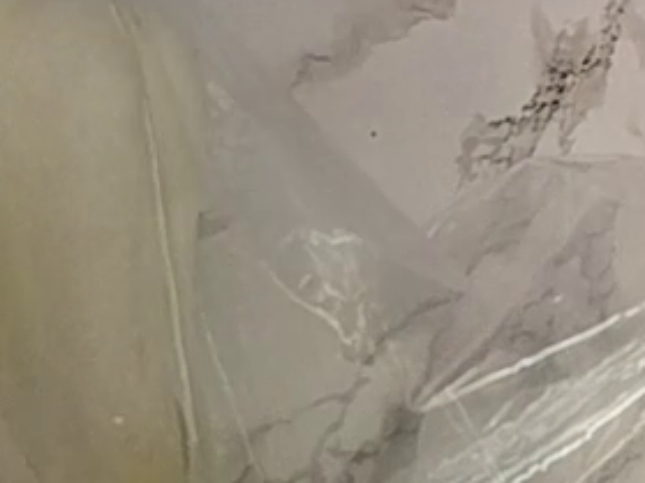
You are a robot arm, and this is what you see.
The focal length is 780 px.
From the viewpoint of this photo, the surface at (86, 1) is 5.5 inches away.
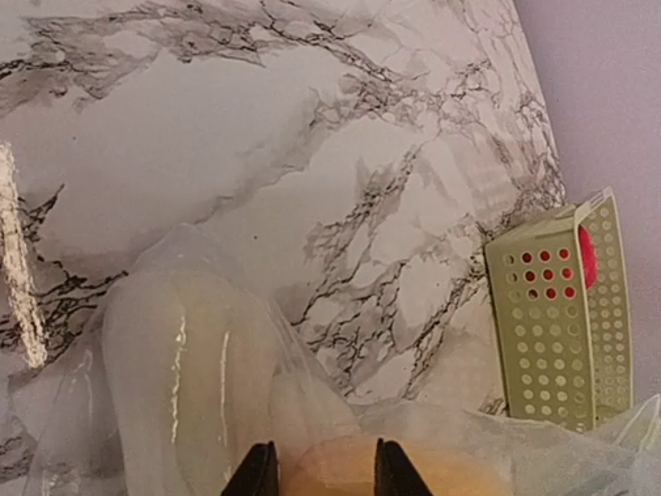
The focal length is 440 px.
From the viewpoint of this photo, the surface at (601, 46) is 19.8 inches away.
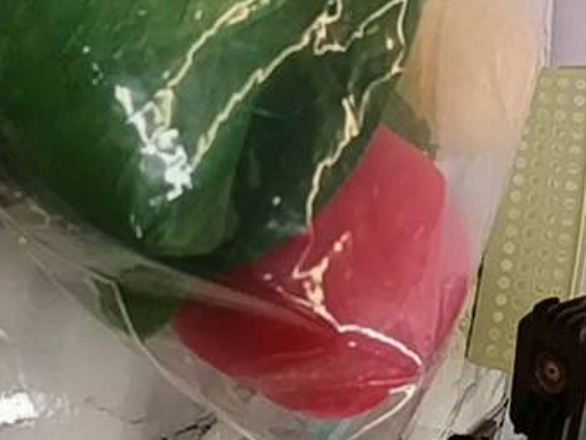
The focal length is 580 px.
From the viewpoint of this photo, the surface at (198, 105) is 3.0 inches away.
